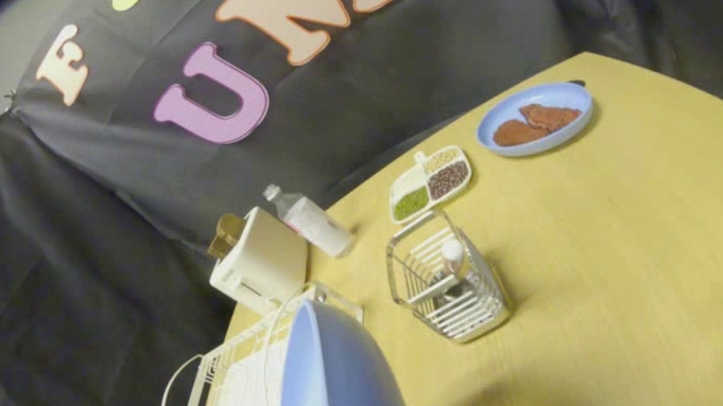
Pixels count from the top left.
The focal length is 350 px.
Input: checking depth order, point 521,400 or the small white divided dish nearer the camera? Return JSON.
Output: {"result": "point 521,400"}
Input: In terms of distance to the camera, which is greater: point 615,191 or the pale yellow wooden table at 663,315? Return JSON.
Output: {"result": "point 615,191"}
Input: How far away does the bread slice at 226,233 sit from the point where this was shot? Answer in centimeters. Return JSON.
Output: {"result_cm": 67.8}
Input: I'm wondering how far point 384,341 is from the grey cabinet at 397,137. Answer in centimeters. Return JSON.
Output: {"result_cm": null}
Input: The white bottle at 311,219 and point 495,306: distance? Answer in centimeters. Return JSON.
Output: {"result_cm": 37.9}
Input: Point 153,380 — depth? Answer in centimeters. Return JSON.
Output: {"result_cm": 72.5}
